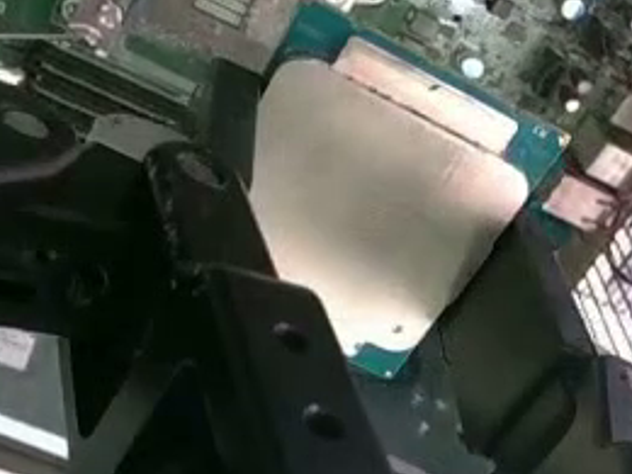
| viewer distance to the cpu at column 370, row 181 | 0.148 m |
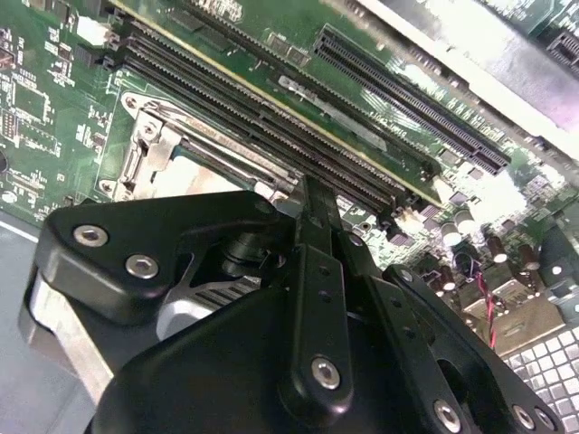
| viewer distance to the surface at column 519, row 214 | 0.168 m |
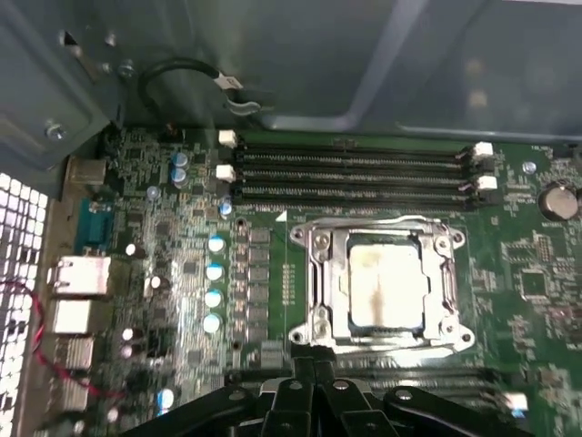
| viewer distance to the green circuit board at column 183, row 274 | 0.198 m |
